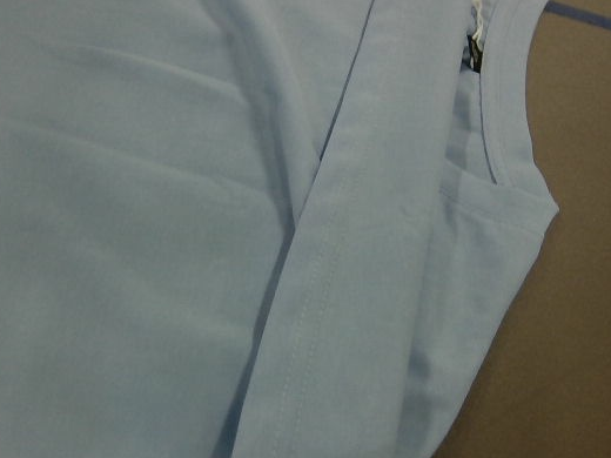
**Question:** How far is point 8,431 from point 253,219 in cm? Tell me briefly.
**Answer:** Straight line: 12.2 cm.

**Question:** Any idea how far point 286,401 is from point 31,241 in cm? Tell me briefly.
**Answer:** Straight line: 12.1 cm.

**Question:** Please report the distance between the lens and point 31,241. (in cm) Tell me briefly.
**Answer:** Somewhere near 21.8 cm.

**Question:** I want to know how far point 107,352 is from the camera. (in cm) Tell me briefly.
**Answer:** 20.3 cm or so.

